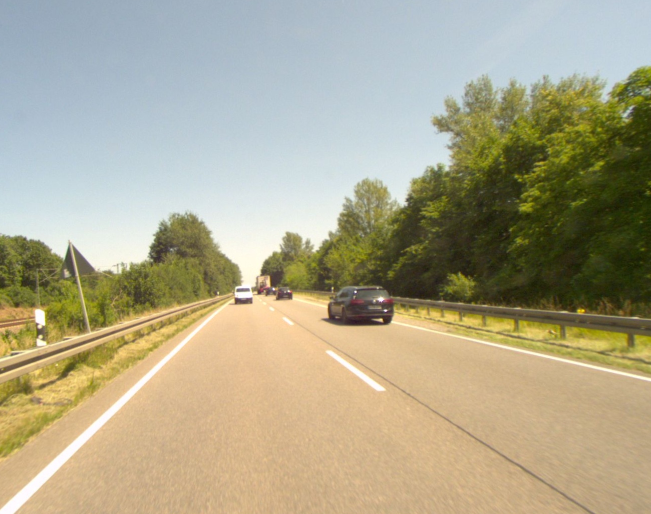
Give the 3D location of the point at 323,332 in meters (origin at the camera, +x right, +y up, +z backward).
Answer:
(-0.24, -2.63, -15.92)

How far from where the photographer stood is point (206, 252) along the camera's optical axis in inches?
2515

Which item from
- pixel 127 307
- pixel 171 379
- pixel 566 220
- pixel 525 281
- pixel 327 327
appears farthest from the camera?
pixel 127 307

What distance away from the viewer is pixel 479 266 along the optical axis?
30750mm

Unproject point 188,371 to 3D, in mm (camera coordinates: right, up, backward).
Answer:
(-2862, -2335, -8832)

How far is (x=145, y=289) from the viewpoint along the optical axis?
3095 cm

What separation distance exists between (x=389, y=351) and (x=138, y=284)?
82.9 feet

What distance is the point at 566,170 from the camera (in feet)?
76.2

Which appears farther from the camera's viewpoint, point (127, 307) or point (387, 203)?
point (387, 203)

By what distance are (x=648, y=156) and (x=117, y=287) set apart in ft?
95.2

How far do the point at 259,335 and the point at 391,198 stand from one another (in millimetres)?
70583

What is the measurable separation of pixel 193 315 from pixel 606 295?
1946cm

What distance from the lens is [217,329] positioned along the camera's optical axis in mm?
17868

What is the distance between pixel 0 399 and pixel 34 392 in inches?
38.4

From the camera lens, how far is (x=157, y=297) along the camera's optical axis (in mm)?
31350

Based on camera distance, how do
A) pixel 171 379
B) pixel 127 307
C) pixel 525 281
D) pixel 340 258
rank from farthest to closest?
pixel 340 258, pixel 127 307, pixel 525 281, pixel 171 379

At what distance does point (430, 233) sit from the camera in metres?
37.5

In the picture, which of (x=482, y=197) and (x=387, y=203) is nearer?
(x=482, y=197)

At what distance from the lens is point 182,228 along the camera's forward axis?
63538 mm

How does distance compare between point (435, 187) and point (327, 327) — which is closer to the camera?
point (327, 327)

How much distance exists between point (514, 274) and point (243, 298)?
25.8 metres

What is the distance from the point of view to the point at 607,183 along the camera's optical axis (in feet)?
63.6

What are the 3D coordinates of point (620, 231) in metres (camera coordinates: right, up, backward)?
(9.74, 0.75, -18.03)
